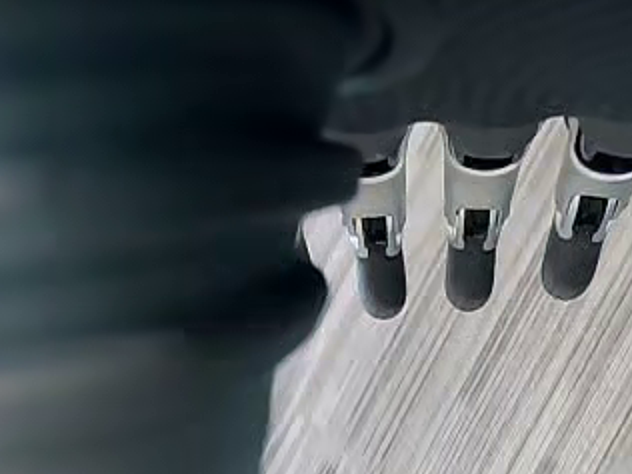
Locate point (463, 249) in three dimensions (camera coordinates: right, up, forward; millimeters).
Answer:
(43, -3, 174)

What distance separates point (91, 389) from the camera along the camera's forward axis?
57 millimetres

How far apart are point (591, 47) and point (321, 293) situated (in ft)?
0.148

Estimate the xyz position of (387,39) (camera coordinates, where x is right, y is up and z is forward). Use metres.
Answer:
(0.008, 0.020, 0.068)

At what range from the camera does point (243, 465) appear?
0.067 meters

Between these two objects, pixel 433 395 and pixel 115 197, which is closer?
pixel 115 197

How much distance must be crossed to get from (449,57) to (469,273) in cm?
11.5

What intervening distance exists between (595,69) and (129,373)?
6.7 centimetres

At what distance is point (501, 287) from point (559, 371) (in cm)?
11.1

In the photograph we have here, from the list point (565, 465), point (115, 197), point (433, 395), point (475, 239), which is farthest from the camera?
point (433, 395)

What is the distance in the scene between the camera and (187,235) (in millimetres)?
56

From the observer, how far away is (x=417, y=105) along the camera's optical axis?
0.082 metres

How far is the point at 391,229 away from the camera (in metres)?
0.161

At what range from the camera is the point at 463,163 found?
0.145 meters

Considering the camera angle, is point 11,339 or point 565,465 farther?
point 565,465

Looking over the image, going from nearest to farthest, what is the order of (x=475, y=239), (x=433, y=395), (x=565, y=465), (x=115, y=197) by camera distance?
(x=115, y=197), (x=475, y=239), (x=565, y=465), (x=433, y=395)

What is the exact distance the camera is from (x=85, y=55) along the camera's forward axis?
49mm

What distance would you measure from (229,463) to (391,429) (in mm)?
595

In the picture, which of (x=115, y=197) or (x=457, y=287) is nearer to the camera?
(x=115, y=197)

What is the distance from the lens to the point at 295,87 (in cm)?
5.6

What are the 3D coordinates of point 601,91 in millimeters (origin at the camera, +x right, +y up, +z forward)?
(39, 20, 82)

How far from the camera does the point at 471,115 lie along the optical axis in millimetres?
85

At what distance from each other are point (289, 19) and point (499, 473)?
567 mm
